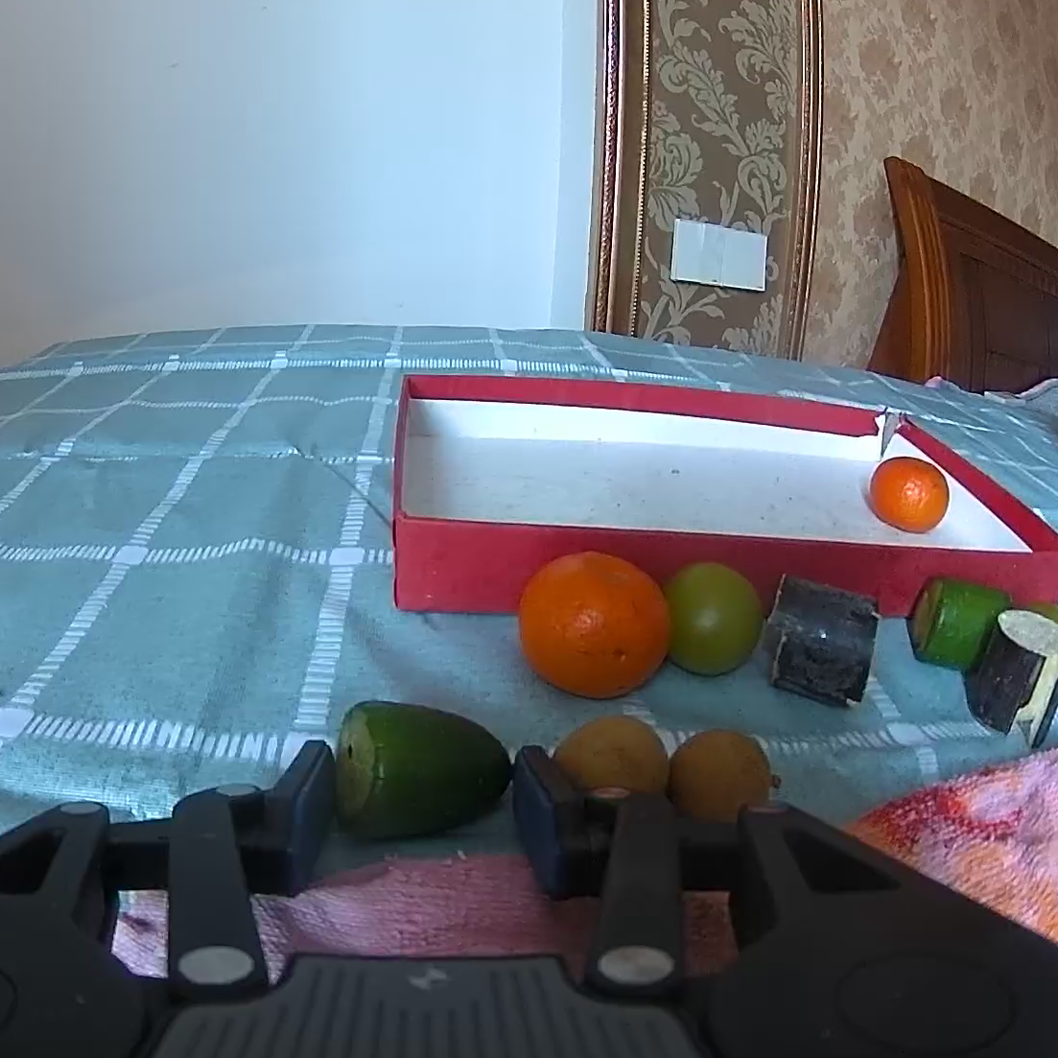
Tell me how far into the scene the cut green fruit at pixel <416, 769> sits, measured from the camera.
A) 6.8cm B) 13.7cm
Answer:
B
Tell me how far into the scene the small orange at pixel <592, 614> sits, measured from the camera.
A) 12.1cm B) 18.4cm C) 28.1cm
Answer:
B
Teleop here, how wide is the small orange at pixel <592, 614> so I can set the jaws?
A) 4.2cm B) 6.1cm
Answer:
A
